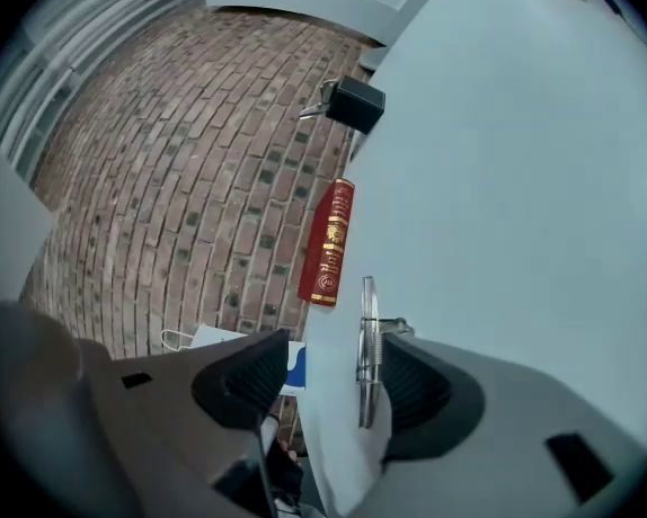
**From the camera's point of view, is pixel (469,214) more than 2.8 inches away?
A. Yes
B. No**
A

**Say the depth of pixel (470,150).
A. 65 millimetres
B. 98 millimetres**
B

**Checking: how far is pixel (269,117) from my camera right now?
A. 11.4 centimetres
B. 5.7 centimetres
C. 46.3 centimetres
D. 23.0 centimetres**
C

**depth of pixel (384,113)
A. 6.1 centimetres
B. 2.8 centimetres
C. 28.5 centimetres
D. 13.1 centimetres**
C

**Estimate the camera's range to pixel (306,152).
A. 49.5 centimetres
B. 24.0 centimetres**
A

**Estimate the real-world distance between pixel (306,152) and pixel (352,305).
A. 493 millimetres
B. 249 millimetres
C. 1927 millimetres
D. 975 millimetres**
A

